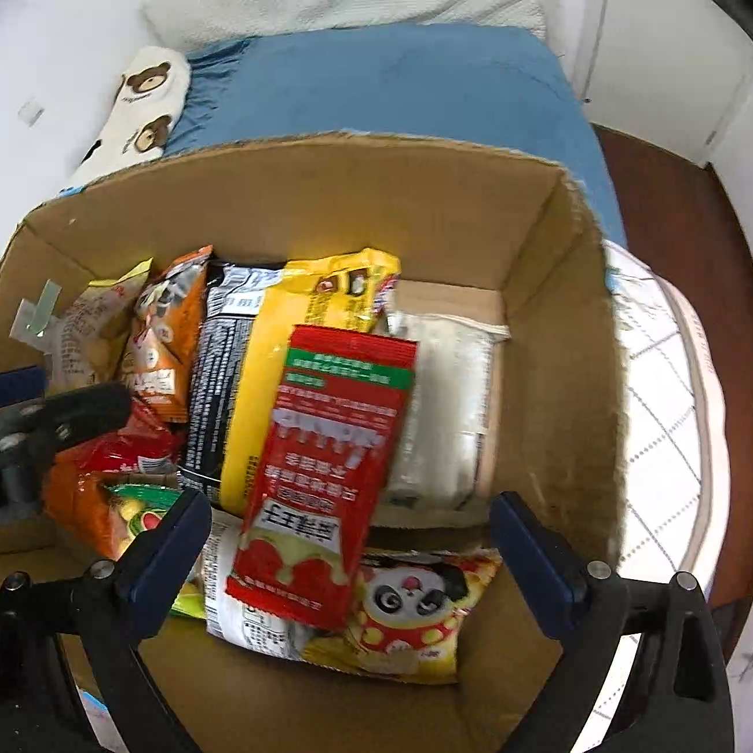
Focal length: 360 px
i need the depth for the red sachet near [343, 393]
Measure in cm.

15.4 cm.

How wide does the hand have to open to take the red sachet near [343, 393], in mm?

54 mm.

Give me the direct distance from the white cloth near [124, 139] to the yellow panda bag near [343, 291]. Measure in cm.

116.3 cm.

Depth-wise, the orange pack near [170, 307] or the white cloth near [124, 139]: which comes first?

The orange pack.

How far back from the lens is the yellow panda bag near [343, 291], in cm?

18.0 cm.

